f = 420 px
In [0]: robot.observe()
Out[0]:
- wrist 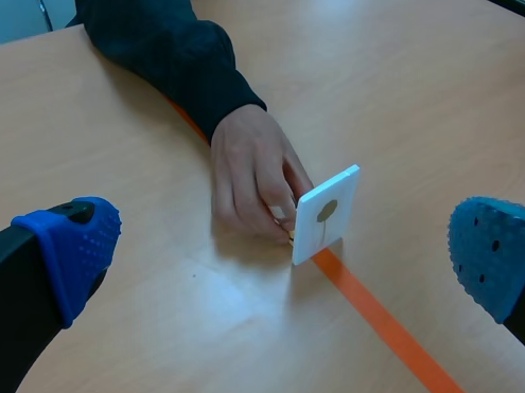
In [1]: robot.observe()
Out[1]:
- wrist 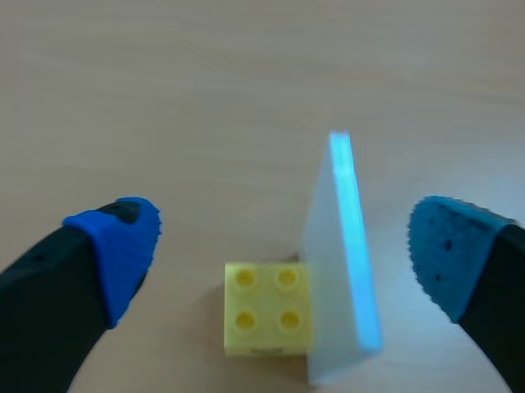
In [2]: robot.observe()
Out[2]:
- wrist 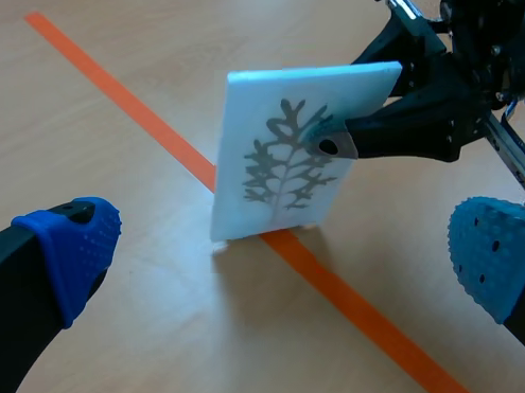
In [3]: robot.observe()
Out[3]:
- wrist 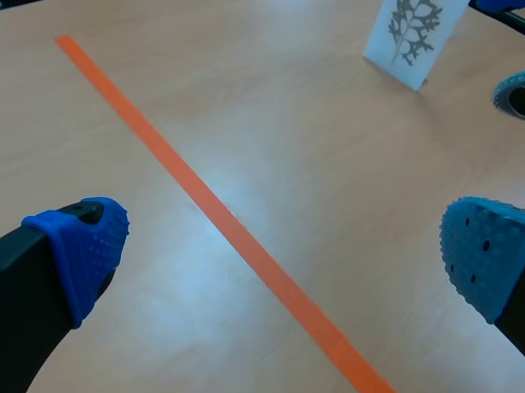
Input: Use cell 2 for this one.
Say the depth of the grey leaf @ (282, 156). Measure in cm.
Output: I'd say 24.2 cm.
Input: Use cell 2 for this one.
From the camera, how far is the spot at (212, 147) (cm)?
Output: That's 36.3 cm.
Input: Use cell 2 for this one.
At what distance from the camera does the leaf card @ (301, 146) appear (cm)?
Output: I'd say 24.0 cm.
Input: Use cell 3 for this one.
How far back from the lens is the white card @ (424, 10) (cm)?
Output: It's about 43.6 cm away.
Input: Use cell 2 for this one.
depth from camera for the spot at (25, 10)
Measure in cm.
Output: Around 45.5 cm.
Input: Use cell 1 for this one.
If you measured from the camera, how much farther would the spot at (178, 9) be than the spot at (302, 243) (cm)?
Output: Estimated 9.7 cm.
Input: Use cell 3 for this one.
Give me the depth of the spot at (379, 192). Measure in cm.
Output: Around 39.4 cm.
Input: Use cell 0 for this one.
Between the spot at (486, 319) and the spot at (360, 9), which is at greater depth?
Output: My answer is the spot at (360, 9).
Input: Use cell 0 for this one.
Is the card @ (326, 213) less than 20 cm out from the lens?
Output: No
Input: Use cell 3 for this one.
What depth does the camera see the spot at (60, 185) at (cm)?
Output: Maybe 35.6 cm.
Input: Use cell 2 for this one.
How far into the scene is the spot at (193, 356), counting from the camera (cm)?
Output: Somewhere near 26.5 cm.
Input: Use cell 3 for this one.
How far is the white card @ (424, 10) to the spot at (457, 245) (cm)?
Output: 40.7 cm or so.
